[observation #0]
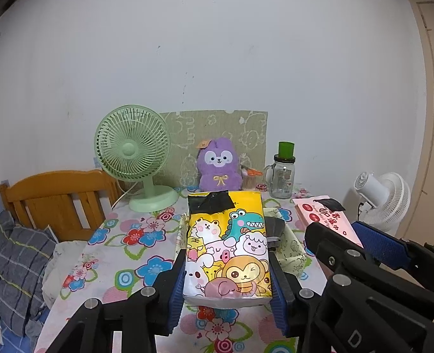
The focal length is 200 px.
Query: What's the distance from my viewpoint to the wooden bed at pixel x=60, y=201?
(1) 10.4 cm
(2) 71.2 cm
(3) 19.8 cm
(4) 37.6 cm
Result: 2
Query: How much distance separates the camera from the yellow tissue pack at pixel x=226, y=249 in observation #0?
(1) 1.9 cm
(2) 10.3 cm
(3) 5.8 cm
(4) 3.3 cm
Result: 2
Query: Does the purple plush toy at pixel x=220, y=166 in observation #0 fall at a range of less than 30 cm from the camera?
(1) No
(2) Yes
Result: 1
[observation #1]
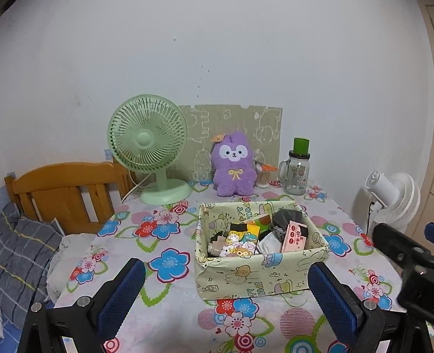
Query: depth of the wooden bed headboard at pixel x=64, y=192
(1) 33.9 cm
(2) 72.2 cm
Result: 2
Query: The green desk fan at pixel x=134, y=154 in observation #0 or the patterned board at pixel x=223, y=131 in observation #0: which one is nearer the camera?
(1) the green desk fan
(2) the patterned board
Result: 1
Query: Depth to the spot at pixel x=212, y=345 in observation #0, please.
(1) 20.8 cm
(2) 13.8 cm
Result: 1
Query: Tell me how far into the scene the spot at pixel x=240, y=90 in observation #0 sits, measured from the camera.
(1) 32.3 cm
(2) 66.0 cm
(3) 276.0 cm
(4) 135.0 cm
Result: 2
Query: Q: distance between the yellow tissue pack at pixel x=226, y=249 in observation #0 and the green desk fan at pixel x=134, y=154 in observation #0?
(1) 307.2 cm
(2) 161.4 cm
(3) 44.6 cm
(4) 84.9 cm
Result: 3
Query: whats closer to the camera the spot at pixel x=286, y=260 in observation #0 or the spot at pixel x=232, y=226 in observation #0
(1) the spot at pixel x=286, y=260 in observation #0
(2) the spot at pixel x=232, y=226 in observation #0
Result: 2
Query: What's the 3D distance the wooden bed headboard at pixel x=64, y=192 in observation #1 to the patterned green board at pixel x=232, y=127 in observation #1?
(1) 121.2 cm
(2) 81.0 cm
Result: 2
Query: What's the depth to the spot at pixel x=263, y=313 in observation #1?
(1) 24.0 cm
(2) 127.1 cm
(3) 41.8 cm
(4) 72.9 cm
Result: 1
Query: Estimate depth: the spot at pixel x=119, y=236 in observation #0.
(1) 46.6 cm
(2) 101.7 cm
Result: 1
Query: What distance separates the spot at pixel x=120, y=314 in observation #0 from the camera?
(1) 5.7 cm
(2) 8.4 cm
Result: 1
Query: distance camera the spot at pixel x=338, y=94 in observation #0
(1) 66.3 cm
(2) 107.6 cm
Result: 1
